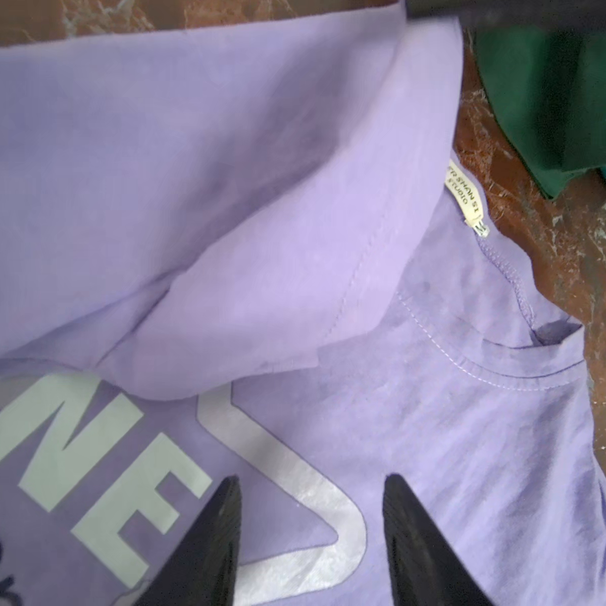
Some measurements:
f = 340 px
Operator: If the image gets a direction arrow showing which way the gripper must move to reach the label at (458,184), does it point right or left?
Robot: right
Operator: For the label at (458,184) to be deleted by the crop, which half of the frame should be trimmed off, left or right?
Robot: right
